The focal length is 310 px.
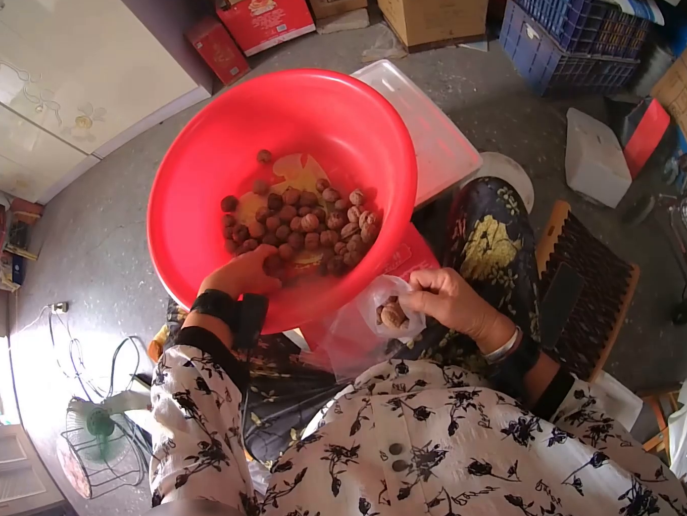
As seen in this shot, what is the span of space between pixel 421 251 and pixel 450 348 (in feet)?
0.648

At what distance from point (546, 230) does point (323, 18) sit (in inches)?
50.70

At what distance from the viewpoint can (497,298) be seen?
0.398m

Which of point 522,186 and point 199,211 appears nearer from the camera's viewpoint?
point 199,211

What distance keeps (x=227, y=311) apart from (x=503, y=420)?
339 millimetres

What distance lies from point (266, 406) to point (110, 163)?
64.42 inches

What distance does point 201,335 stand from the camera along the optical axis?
0.347 m

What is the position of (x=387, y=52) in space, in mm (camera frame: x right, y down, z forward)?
(188, -842, 1070)

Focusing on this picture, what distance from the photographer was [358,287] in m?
0.401

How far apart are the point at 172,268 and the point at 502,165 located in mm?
819

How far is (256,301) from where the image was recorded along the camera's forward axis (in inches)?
15.27

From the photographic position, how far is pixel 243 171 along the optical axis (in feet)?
2.092

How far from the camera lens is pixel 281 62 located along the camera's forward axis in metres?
1.172

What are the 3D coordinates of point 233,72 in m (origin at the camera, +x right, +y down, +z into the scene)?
(-0.489, -0.837, 1.160)

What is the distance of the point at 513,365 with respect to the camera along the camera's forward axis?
0.324 meters

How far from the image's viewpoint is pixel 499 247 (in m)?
0.405

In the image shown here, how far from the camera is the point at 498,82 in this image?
3.173ft

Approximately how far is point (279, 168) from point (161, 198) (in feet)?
0.859

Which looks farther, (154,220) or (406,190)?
(154,220)

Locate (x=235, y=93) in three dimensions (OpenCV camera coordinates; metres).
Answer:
(-0.221, -0.340, 0.551)

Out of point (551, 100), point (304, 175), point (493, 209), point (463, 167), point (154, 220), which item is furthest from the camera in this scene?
point (551, 100)

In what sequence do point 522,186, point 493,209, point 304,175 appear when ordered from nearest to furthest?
point 493,209
point 304,175
point 522,186

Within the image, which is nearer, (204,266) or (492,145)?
(204,266)
